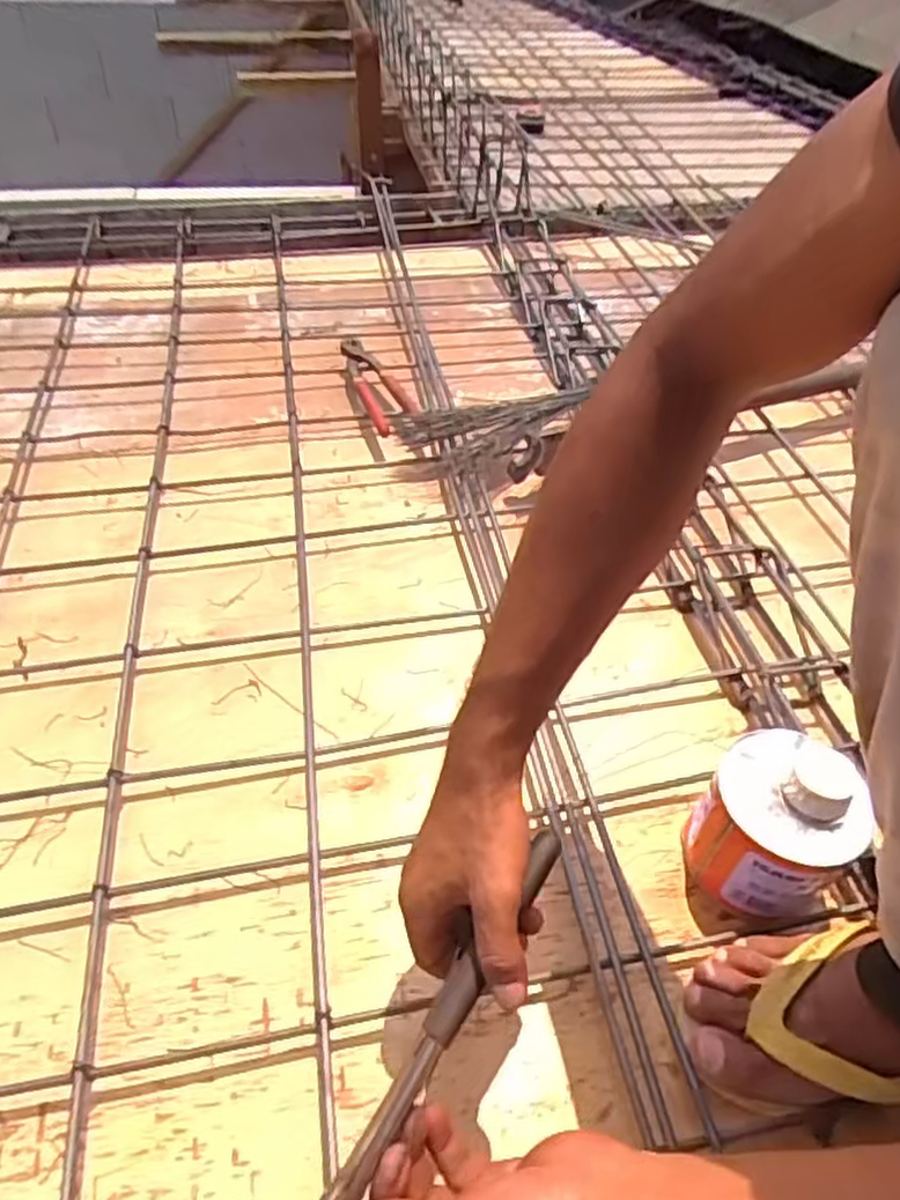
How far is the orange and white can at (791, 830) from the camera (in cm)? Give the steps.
Edges: (772, 728), (772, 927)
True span ~ 13.6 cm
Apparent span = 927 - 728 = 199 px
Focal length ~ 800 px
Distance from the camera = focal length * true span / apparent span = 800 * 13.6 / 199 = 54.7 cm
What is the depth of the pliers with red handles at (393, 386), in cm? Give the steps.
Edges: (348, 338), (406, 416)
True span ~ 12.3 cm
Apparent span = sqrt((406 - 348)**2 + (416 - 338)**2) = 97 px
Distance from the camera = focal length * true span / apparent span = 800 * 12.3 / 97 = 101.4 cm
